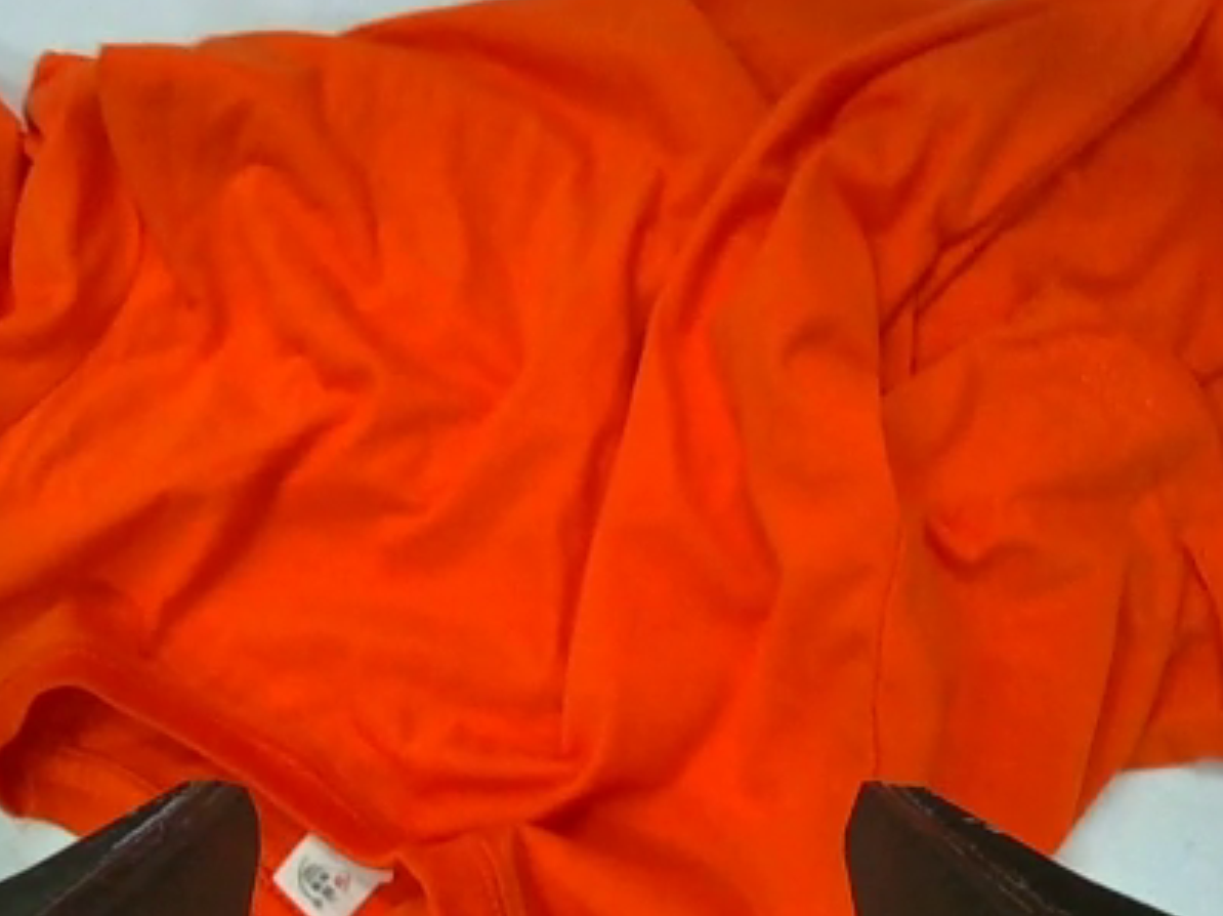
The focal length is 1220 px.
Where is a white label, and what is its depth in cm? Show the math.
Position in the image: (321, 877)
Edges: (298, 844), (359, 905)
Span in the image = √((359 - 298)² + (905 - 844)²) = 86 px
True span ≈ 2.5 cm
Distance = focal length × true span / span in the image = 1220 × 2.5 / 86 = 35.5 cm
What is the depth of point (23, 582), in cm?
36.6
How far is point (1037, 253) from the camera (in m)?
0.335
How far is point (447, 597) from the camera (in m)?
0.358
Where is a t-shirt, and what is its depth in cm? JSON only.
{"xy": [560, 431], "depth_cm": 34.2}
